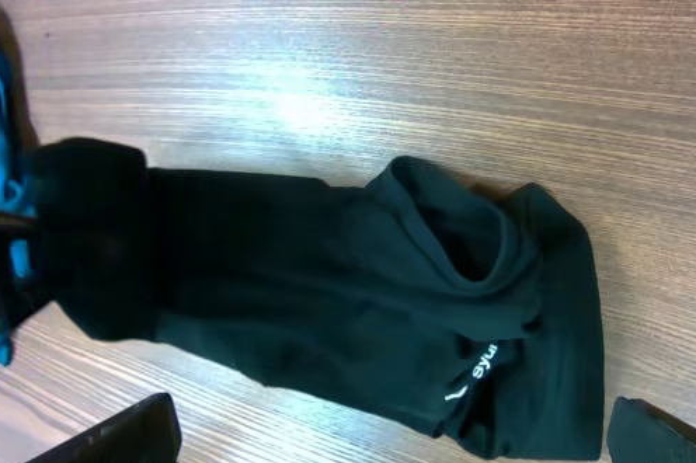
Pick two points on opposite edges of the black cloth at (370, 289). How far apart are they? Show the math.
True size: about 35.6 cm
Opposite edges: (40, 216), (601, 341)
Size in the image = sqrt((601 - 40)^2 + (341 - 216)^2) = 575 px
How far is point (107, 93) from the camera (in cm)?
43.0
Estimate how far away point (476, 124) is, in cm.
31.5
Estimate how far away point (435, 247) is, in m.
0.297
